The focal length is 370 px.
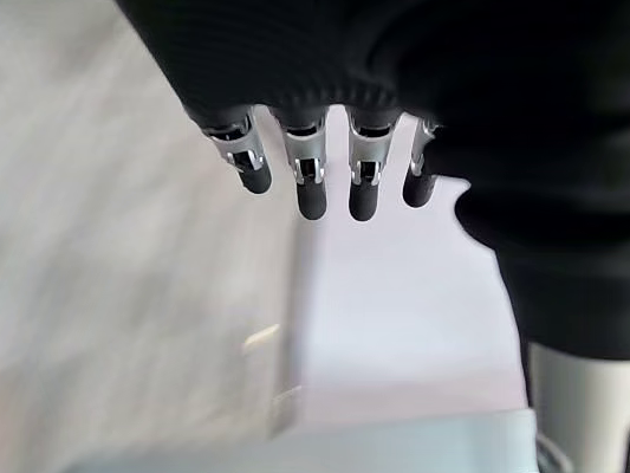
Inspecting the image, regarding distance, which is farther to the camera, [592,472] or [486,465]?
[486,465]

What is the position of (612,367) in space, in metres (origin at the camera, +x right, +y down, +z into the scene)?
(0.055, 0.024, 0.062)

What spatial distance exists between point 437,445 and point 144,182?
81.8 cm

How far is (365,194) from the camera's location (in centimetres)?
18.9

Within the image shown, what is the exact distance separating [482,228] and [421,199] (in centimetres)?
11.8

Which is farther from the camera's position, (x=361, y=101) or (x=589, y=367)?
(x=361, y=101)

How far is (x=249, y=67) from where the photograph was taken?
0.259 feet

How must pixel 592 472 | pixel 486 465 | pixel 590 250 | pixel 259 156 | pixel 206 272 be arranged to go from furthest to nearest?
pixel 206 272
pixel 486 465
pixel 259 156
pixel 592 472
pixel 590 250

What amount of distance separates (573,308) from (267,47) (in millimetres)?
73

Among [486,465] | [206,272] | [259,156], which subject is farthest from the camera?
[206,272]

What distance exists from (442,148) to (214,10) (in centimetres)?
4.6

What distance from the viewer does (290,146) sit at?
0.494 ft

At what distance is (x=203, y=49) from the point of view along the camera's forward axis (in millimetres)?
75

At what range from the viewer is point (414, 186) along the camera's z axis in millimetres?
177

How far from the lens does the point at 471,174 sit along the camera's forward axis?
65mm

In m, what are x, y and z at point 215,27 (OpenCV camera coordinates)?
(-0.017, -0.036, 0.070)

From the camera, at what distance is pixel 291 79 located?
3.17 inches

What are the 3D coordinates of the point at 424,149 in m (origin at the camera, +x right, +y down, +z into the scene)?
(0.022, -0.017, 0.075)

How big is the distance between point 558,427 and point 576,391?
1.4cm

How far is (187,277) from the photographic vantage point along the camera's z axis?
2.744 feet

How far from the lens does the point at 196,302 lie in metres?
0.81

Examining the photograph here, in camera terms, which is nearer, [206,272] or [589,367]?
[589,367]

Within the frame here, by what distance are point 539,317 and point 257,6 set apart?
0.246 feet
